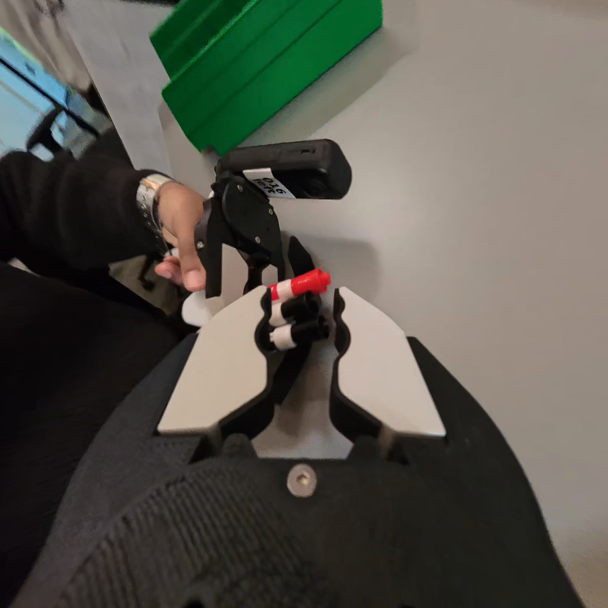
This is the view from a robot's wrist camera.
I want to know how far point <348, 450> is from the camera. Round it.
18 cm.
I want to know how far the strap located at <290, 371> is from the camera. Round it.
21 cm.
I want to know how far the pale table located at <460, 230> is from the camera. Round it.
20 cm.
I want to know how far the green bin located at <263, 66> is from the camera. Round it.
31 cm.
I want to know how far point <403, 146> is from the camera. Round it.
25 cm.
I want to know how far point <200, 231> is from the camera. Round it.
18 cm.
